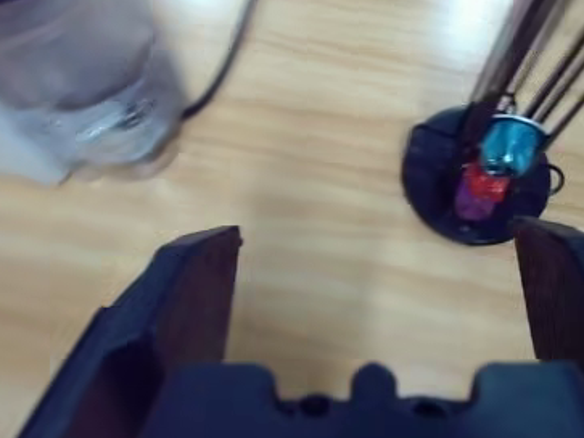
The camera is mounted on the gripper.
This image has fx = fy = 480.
Prompt: What distance is the point at (26, 78) from the camera at, in centimetres? No need to be exact.
Response: about 25 cm

Prompt: How far would I have to move to get from the point at (26, 78) to the point at (126, 70) in a straight line, in centimetres? No need to be exact.
Response: about 5 cm

Prompt: Can you tell how far the point at (126, 70) is from the camera, in centimetres? No need to be exact.
Response: about 28 cm

Prompt: Tell me the distance from the viewpoint to the point at (76, 392). (Unit: centimetres) No need to be exact.
Response: about 8 cm

